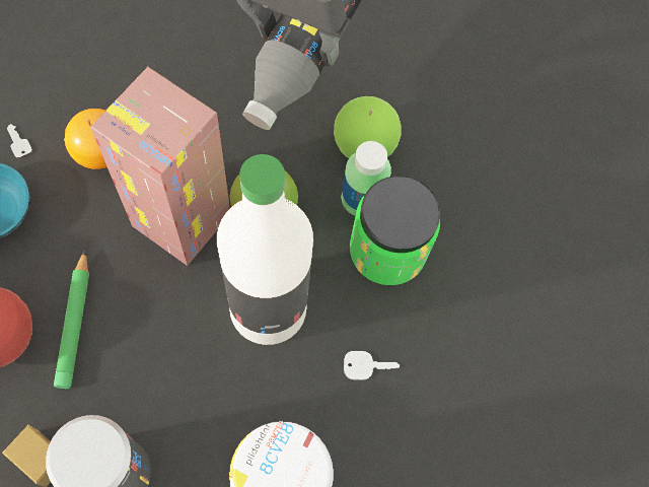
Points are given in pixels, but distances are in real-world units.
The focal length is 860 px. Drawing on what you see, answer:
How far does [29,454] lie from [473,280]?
0.452 m

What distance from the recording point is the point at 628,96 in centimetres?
95.9

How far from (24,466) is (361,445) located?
303mm

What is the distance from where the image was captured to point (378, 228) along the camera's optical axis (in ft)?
2.544

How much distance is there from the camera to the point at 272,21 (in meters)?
0.829

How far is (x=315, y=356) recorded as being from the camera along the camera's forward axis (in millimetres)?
833

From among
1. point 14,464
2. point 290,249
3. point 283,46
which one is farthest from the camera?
point 283,46

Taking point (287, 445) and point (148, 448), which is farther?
point (148, 448)

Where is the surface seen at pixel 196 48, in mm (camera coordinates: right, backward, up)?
(-143, -955, 218)

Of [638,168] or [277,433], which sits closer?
[277,433]

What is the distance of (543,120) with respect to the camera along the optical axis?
942 mm

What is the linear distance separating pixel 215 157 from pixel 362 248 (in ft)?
0.539

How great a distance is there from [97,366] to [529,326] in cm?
42.5

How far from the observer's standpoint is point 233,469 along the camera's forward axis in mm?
649

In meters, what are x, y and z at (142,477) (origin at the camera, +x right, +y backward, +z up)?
(-0.158, -0.740, -0.202)

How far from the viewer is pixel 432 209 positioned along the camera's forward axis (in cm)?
78.5

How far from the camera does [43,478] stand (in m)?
0.752
